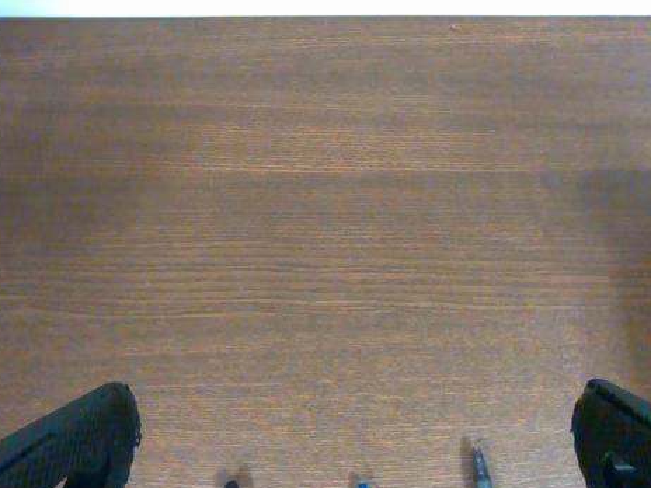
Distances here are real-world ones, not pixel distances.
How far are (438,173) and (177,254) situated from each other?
198 mm

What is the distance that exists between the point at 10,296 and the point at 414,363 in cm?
27.8

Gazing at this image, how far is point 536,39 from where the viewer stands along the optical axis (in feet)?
1.222

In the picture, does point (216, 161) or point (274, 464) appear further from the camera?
point (216, 161)

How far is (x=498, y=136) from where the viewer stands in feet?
1.131

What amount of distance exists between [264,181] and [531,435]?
251mm

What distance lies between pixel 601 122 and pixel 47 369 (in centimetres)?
43.9

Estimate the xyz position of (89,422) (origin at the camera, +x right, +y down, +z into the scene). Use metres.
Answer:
(-0.041, 0.032, 0.083)

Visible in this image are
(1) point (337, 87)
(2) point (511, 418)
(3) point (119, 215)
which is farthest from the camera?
(1) point (337, 87)

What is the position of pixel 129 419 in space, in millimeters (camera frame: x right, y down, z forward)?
(-40, 36, 97)

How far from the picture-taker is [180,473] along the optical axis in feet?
0.931

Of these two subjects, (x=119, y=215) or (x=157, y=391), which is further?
(x=119, y=215)

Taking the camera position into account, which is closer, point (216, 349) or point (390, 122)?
point (216, 349)

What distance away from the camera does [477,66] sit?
1.202 ft

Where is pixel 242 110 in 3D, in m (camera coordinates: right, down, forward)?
(-0.065, -0.105, 0.364)

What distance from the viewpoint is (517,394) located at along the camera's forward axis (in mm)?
285

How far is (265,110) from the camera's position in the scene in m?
0.363

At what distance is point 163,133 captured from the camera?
1.184 ft

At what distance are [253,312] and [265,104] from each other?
16.5cm

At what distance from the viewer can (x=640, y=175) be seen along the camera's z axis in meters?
0.327

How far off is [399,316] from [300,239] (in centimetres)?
8.8

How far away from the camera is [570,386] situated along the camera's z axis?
28.4 centimetres

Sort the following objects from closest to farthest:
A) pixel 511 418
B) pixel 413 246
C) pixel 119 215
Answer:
pixel 511 418, pixel 413 246, pixel 119 215
